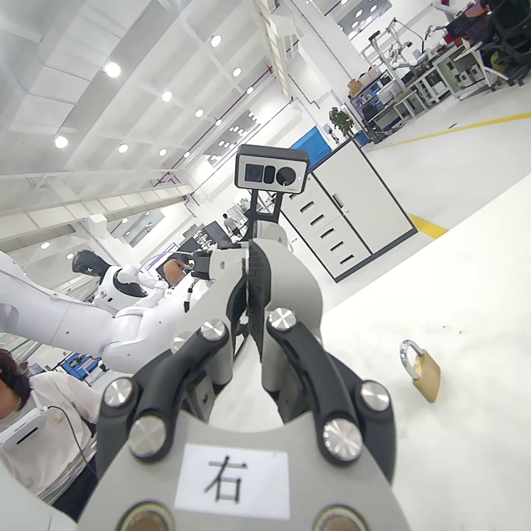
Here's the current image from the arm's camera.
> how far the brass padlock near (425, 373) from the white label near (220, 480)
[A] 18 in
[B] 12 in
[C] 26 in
B
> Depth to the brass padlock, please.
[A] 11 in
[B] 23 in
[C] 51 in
A
